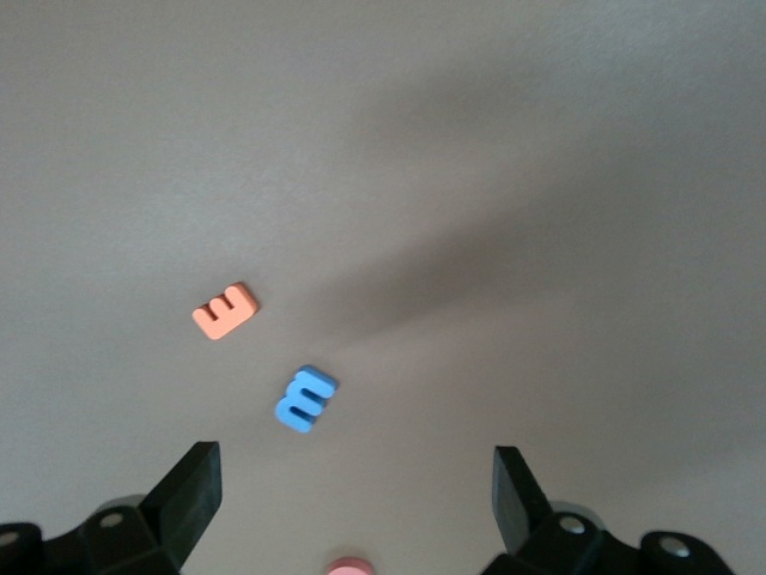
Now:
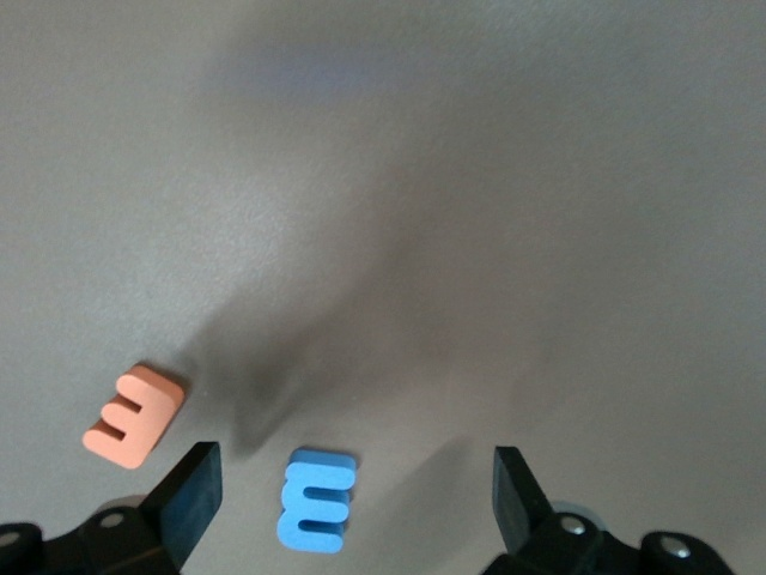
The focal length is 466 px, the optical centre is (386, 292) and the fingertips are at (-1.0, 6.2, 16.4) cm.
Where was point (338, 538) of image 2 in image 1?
[308, 425]
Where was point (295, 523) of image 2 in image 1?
[288, 406]
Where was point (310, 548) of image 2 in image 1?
[290, 424]
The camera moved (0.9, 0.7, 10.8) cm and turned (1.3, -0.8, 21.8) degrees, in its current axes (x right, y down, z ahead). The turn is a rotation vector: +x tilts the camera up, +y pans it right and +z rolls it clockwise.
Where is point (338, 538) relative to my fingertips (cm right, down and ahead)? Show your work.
In image 1: (308, 425)
Lens distortion: small
Corrected for the turn = (308, 425) rotated by (-1.3, 0.8, -21.8) degrees = (371, 454)
Disparity in y = 454 - 538 = -84 px
Pixels from centre = 454 - 292 = 162 px
Depth = (focal length * move down - pixels from centre * move ahead) / disparity = (466 * 0.7 - 162 * 10.8) / (-84) = (326.2 - 1749.6) / (-84) = -1423.4 / (-84) = 16.9 cm
Right of the camera = (x - centre x) * depth / focal length = (338 - 386) * 16.9 / 466 = -1.7 cm
Down from the camera = (y - centre y) * depth / focal length = (538 - 292) * 16.9 / 466 = 8.9 cm
Offset = (right, down, depth) - fingertips = (-1.7, 8.9, 16.9) - (-1.0, 6.2, 16.4) = (-0.7, 2.7, 0.5) cm
Is that point where the fingertips would close? no
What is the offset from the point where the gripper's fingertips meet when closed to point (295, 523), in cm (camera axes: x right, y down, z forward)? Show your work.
In image 1: (288, 406)
Lens distortion: small
Corrected for the turn = (288, 406) rotated by (-1.3, 0.8, -21.8) degrees = (345, 444)
Disparity in y = 444 - 523 = -79 px
Pixels from centre = 444 - 292 = 152 px
Depth = (focal length * move down - pixels from centre * move ahead) / disparity = (466 * 0.7 - 152 * 10.8) / (-79) = (326.2 - 1641.6) / (-79) = -1315.4 / (-79) = 16.7 cm
Right of the camera = (x - centre x) * depth / focal length = (295 - 386) * 16.7 / 466 = -3.3 cm
Down from the camera = (y - centre y) * depth / focal length = (523 - 292) * 16.7 / 466 = 8.3 cm
Offset = (right, down, depth) - fingertips = (-3.3, 8.3, 16.7) - (-1.0, 6.2, 16.4) = (-2.3, 2.1, 0.3) cm
Is that point where the fingertips would close? no
